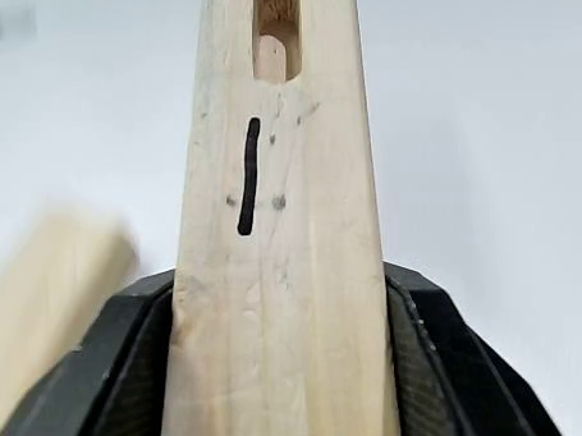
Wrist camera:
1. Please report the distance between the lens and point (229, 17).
4.3 in
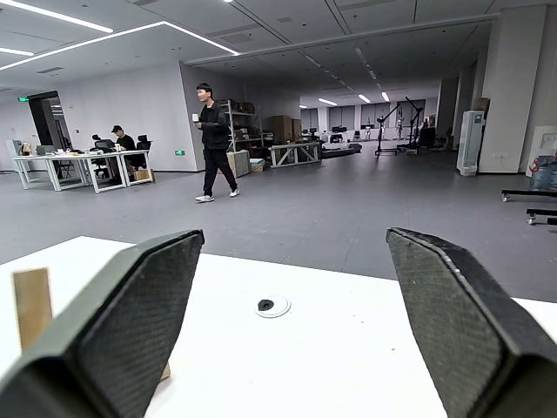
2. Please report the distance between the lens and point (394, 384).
11.5 in
